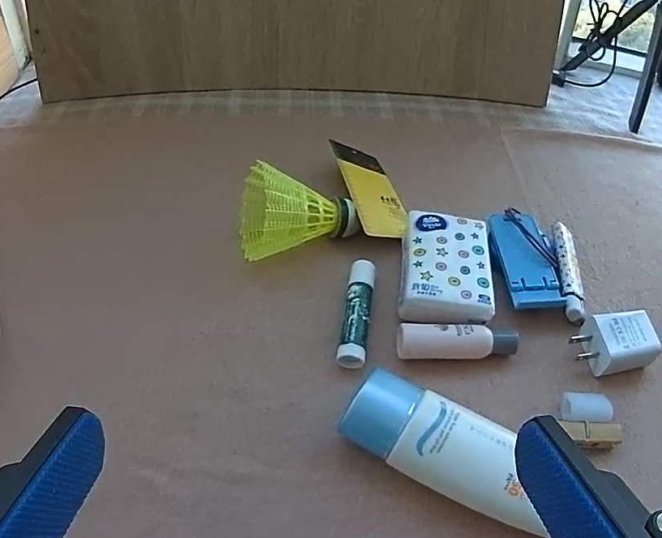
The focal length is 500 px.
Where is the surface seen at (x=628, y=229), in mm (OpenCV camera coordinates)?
(249, -32, 362)

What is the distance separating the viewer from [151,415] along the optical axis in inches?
9.87

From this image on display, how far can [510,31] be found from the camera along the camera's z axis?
43.1 cm

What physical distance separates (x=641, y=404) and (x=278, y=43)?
0.429 m

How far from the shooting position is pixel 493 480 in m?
0.212

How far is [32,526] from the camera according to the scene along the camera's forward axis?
69mm

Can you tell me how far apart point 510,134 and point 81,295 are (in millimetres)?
387

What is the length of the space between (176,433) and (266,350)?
71mm

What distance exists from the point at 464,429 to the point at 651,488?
13.2cm

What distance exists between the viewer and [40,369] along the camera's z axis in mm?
262

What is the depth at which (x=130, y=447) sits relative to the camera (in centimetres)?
23.7

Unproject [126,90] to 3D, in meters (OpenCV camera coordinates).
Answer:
(-0.211, -0.186, 0.463)

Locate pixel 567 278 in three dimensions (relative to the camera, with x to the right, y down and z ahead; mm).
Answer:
(158, 6, 305)

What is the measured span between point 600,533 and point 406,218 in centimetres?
29.9

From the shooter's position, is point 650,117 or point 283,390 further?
point 650,117

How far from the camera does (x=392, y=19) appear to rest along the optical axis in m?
0.428

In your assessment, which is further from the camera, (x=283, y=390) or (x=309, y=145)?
(x=309, y=145)

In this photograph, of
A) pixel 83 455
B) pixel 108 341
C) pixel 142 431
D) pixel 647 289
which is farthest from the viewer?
pixel 647 289

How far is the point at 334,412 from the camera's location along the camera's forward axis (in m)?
0.259

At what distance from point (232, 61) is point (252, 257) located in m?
0.246

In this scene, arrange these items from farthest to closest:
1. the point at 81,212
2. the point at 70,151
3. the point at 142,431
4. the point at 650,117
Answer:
the point at 650,117 > the point at 70,151 > the point at 81,212 > the point at 142,431

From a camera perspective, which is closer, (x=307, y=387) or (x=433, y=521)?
(x=433, y=521)

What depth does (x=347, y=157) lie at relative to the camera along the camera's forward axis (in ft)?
1.200
